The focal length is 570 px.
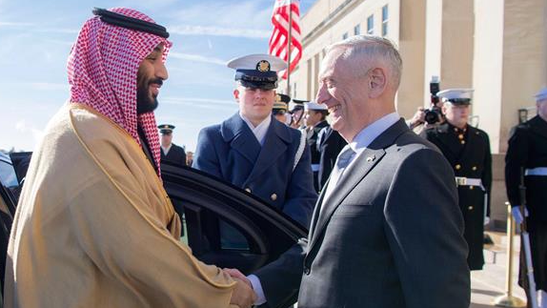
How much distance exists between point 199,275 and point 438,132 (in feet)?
16.0

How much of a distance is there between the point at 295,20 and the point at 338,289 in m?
10.8

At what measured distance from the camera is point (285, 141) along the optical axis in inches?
136

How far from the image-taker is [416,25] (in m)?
19.4

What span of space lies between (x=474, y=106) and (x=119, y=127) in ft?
42.2

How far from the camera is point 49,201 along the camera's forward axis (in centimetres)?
161

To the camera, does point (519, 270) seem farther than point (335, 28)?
No

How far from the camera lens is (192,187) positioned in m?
2.47

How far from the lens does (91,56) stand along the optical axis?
6.53 feet

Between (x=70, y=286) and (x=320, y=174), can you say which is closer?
(x=70, y=286)

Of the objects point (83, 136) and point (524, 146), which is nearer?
point (83, 136)

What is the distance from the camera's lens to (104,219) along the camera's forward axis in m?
1.59

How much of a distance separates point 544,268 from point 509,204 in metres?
0.77

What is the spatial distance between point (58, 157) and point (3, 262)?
851 mm

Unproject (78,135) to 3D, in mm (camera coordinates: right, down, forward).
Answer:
(-575, -53, 1676)

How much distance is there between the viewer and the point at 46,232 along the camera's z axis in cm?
162

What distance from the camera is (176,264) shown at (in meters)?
1.69

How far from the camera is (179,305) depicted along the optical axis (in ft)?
5.55

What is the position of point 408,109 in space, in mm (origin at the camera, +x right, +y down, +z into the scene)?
(4655, -1546, 19445)

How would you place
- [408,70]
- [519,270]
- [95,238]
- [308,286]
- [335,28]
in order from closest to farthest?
[95,238], [308,286], [519,270], [408,70], [335,28]

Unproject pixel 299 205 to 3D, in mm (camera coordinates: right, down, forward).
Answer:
(154, 302, 3315)

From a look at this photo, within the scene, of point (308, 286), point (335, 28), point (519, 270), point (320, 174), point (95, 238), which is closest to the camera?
point (95, 238)

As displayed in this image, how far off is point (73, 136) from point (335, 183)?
34.0 inches
